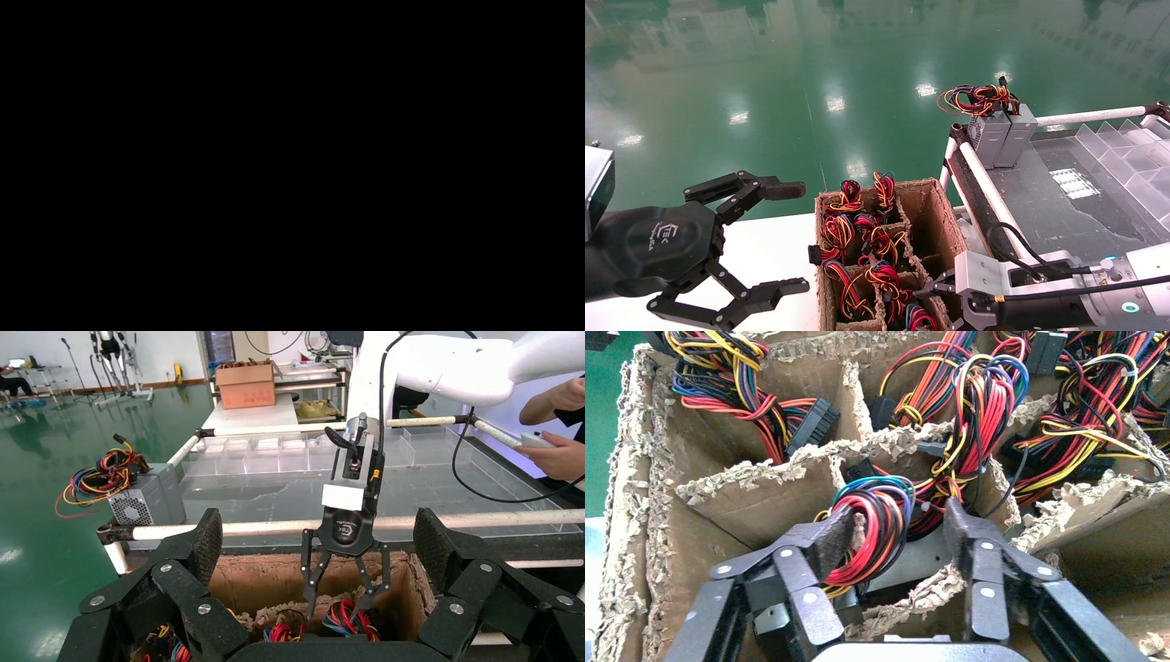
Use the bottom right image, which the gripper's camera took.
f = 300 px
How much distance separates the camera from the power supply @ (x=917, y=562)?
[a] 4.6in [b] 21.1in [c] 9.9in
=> c
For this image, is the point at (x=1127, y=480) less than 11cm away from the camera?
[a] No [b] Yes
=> a
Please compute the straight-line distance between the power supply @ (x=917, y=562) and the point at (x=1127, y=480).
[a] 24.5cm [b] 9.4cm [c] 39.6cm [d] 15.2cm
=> d
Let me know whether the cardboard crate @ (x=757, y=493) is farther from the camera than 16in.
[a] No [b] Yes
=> a
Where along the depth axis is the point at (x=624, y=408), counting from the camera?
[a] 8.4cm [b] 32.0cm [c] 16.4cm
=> c
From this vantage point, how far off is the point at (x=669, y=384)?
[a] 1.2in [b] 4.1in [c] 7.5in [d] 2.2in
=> c
